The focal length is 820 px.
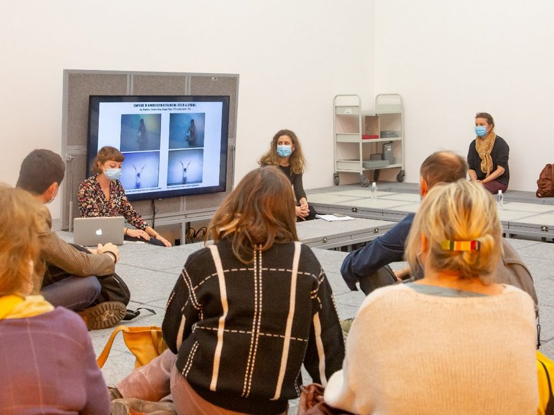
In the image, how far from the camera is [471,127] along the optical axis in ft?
33.9

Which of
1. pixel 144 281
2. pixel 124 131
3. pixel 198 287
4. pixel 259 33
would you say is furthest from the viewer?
pixel 259 33

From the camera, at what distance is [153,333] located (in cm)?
293

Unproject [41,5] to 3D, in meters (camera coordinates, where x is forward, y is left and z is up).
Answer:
(7.40, 2.09, 1.80)

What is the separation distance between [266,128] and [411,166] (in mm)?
2362

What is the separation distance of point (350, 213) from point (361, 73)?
357 centimetres

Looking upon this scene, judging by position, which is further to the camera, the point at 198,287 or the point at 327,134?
the point at 327,134

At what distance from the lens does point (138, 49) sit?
8.27 meters

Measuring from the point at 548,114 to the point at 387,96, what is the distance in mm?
2349

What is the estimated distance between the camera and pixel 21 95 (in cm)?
735

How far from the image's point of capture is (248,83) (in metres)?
9.44

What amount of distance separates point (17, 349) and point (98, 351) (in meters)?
2.17

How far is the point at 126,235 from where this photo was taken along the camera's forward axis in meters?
6.48

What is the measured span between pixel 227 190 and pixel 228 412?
5909 mm

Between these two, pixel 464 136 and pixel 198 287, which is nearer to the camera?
pixel 198 287

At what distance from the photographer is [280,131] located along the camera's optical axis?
24.0 ft

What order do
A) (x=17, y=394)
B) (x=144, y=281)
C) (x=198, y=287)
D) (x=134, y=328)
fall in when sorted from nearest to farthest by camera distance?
(x=17, y=394)
(x=198, y=287)
(x=134, y=328)
(x=144, y=281)

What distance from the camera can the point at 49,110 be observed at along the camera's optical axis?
24.8 feet

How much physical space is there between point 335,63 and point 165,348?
8.08 metres

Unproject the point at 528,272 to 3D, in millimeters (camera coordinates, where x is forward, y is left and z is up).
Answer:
(2856, -886, -231)

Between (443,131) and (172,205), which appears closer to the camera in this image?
(172,205)

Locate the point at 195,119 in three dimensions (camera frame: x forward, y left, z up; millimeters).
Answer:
(7687, 753, 824)

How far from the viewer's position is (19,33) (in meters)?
7.26
